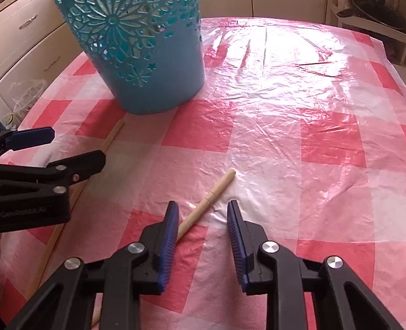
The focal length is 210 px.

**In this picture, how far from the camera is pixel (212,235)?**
Roughly 12 cm.

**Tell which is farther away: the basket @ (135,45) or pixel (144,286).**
The basket @ (135,45) is more distant.

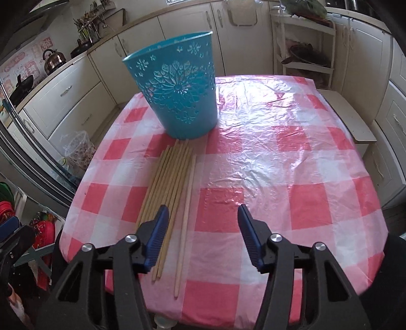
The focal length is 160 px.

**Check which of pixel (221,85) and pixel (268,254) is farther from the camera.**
That's pixel (221,85).

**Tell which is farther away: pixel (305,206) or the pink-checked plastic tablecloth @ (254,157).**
The pink-checked plastic tablecloth @ (254,157) is farther.

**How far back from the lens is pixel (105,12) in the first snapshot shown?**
Looks like 10 cm.

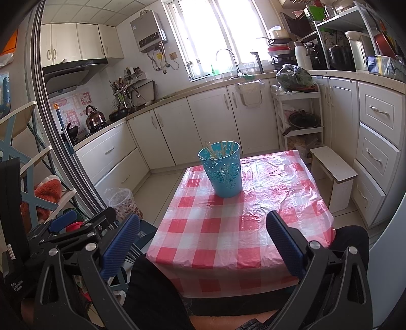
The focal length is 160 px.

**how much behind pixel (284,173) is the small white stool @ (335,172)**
By about 10 cm.

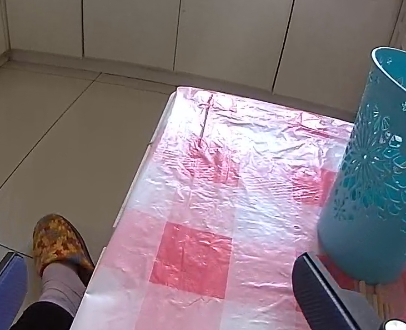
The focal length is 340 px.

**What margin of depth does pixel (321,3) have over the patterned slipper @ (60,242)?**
38 cm farther.

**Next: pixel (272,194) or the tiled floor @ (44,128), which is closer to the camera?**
Pixel (272,194) is nearer the lens.

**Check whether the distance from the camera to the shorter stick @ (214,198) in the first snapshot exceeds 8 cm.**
Yes.

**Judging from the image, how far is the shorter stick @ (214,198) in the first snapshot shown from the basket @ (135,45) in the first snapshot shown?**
12 cm or so.

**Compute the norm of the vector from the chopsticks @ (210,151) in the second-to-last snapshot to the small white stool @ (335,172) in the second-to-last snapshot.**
~70 cm

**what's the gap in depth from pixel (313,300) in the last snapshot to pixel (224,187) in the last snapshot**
Looks like 21 cm.

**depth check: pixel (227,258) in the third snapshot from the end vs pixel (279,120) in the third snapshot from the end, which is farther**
Pixel (279,120) in the third snapshot from the end is deeper.

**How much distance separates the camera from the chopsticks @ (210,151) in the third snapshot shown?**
Roughly 53 cm from the viewpoint.

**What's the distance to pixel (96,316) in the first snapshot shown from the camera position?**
Approximately 10 cm.

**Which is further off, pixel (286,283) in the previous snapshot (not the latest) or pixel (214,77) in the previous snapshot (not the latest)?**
Probably pixel (214,77) in the previous snapshot (not the latest).

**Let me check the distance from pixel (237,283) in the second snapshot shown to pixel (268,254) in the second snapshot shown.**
Approximately 9 cm.

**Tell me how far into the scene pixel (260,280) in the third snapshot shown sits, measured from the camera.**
Roughly 30 cm from the viewpoint.

